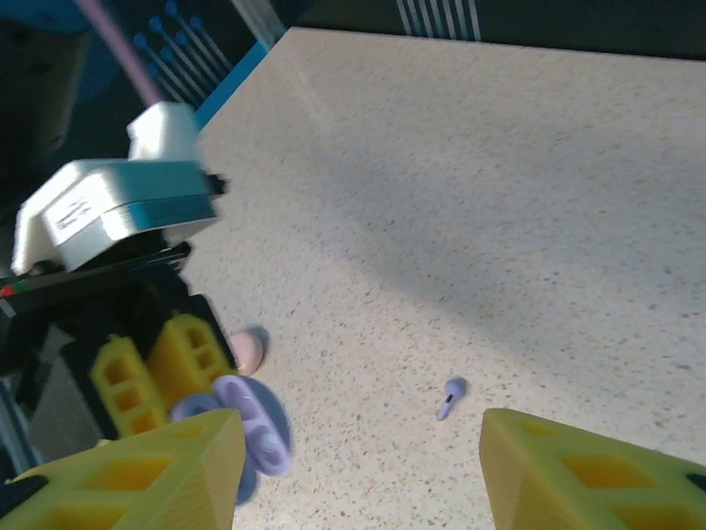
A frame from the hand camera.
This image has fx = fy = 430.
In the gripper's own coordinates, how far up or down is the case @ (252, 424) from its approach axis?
66 mm down
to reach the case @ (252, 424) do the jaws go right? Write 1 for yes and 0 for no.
0
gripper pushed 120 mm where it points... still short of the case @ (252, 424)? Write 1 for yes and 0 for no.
0
